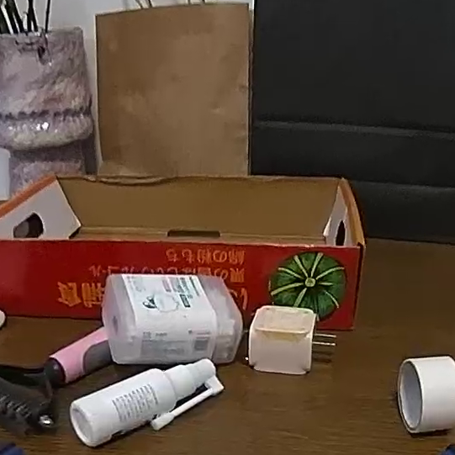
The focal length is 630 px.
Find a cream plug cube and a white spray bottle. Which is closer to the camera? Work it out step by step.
Cream plug cube: at (282, 338), depth ≈ 42.1 cm
White spray bottle: at (143, 402), depth ≈ 36.3 cm
Depths: 36.3 < 42.1
Answer: white spray bottle
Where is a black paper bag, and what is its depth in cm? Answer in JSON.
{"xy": [362, 81], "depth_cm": 64.9}
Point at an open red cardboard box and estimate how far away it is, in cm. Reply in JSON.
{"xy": [166, 262], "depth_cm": 47.8}
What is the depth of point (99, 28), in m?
0.75
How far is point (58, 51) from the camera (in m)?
0.70
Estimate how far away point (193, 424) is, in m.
0.38
